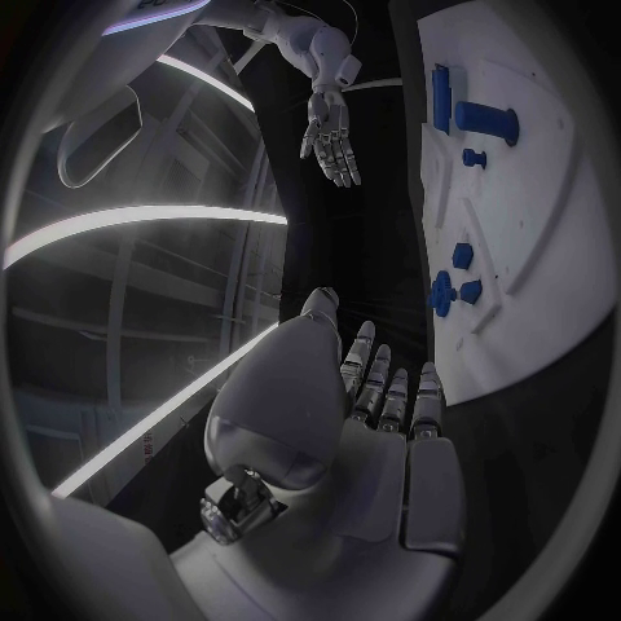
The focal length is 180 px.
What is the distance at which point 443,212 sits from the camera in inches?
8.37

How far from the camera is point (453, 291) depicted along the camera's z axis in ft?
0.543
